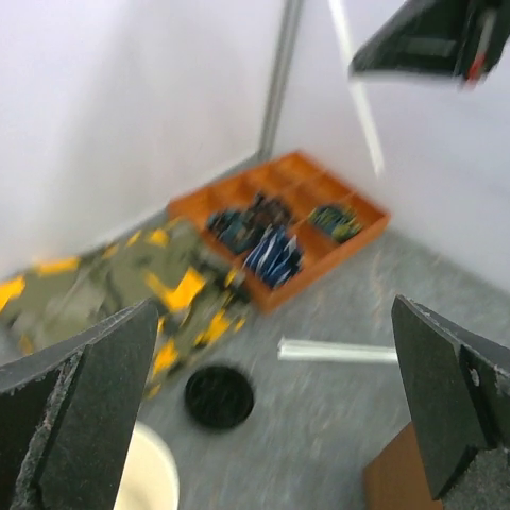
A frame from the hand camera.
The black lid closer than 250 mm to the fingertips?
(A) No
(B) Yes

(A)

